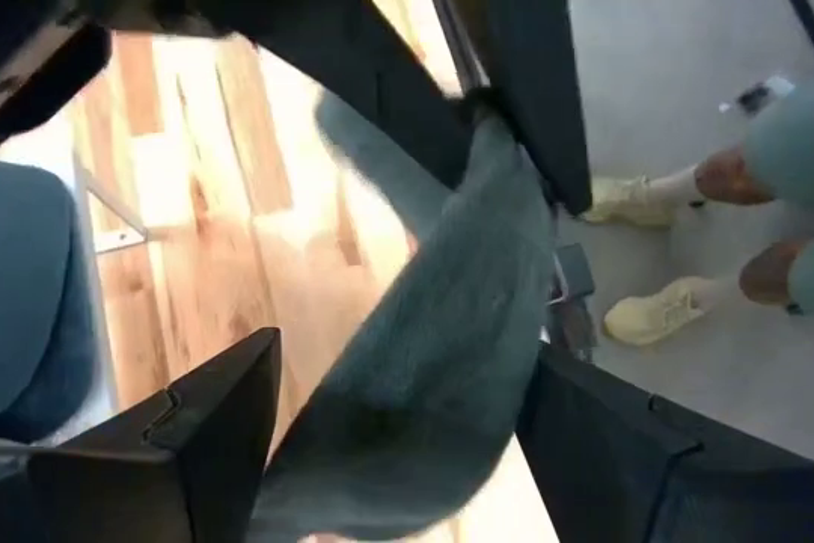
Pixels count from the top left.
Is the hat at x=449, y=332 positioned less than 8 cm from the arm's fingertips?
yes

